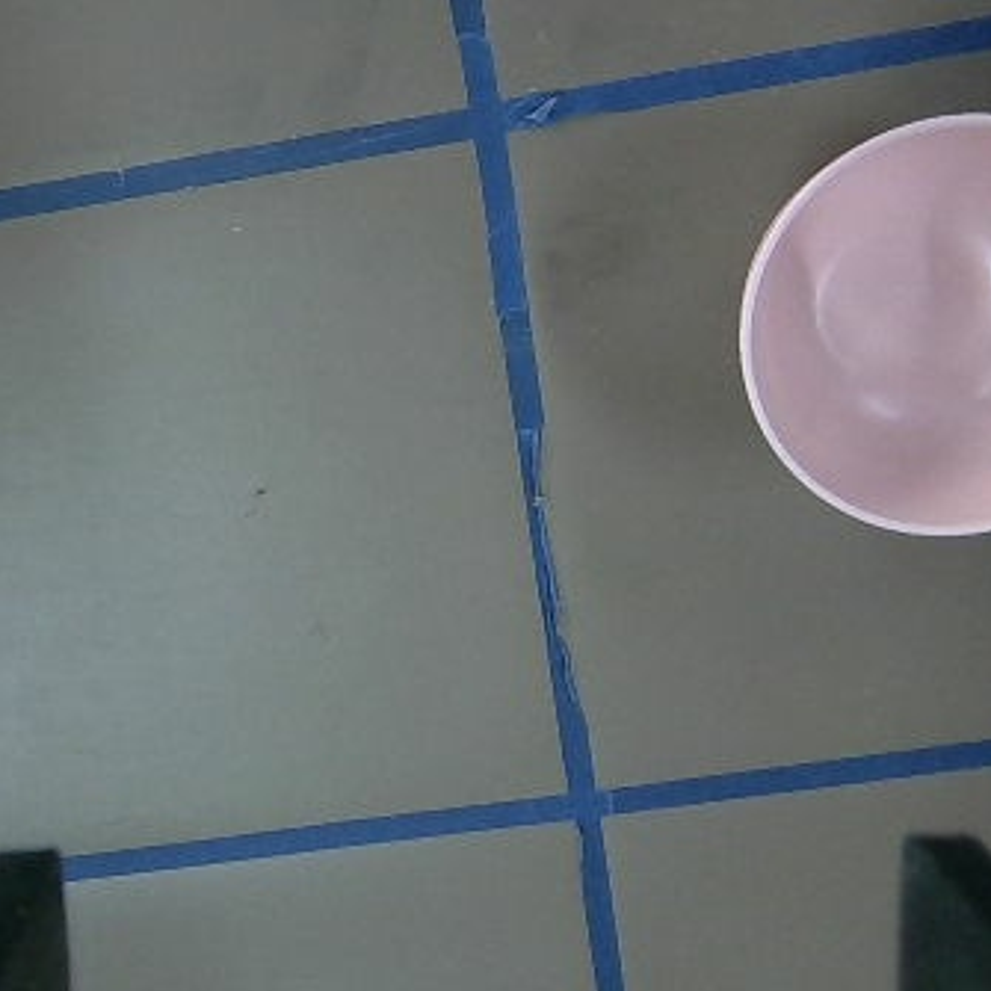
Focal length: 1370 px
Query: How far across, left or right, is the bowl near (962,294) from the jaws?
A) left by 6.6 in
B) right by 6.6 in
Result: B) right by 6.6 in
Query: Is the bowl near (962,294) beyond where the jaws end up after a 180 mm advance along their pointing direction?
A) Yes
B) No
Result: A) Yes
